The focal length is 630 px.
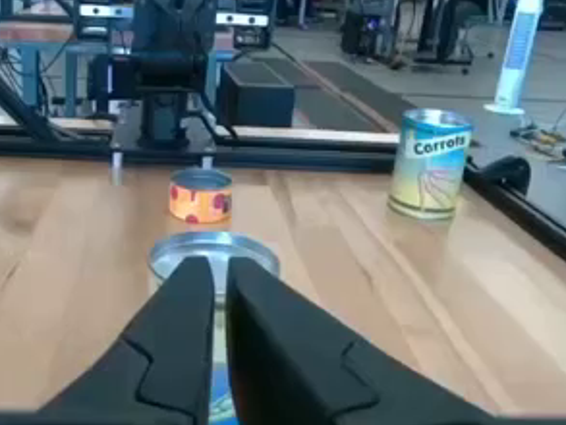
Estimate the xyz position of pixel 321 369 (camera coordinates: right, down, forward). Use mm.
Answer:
(4, 17, 69)

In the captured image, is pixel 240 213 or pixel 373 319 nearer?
pixel 373 319

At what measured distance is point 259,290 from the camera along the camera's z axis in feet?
0.296

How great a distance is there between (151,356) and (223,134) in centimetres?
75.9

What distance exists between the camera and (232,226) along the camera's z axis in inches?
23.66

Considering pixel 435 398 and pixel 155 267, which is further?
pixel 155 267

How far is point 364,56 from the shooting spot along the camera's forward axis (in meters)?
5.748

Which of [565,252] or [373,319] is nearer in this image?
[373,319]

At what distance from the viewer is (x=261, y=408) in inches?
3.40

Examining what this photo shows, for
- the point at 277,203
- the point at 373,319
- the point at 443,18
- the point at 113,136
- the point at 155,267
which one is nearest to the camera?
the point at 155,267

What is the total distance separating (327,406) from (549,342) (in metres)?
0.461

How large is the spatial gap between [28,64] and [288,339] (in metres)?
2.117

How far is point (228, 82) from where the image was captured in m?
2.857

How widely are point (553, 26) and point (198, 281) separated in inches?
244.04

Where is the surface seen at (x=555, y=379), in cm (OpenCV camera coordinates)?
(16.8, 10.6, 44.1)

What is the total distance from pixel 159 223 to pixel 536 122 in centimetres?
482.0

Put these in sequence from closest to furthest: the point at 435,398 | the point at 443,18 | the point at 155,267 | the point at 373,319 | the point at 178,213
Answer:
the point at 435,398 → the point at 155,267 → the point at 373,319 → the point at 178,213 → the point at 443,18

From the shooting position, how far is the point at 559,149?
4449 millimetres

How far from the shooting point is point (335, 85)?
5.374 metres

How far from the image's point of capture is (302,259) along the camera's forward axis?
55.3 cm

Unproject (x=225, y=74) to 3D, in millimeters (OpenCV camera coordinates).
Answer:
(-284, -655, 2931)

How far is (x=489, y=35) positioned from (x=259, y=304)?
626.2cm

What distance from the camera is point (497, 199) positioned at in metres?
0.736
